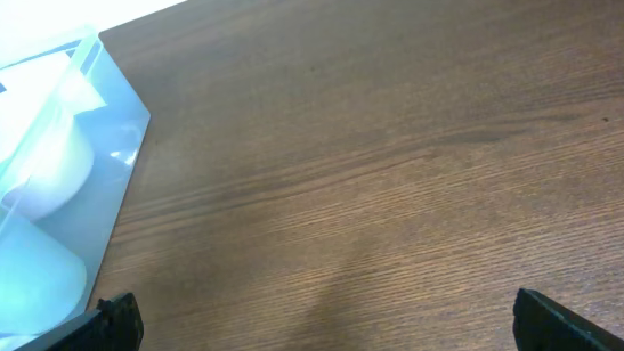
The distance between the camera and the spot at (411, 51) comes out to 33.7 centimeters.
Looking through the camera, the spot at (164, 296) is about 25.0 centimeters away.
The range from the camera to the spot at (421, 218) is 23.2 centimeters.
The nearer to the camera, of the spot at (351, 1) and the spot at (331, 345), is the spot at (331, 345).
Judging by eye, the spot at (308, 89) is 34.5 centimeters from the camera.
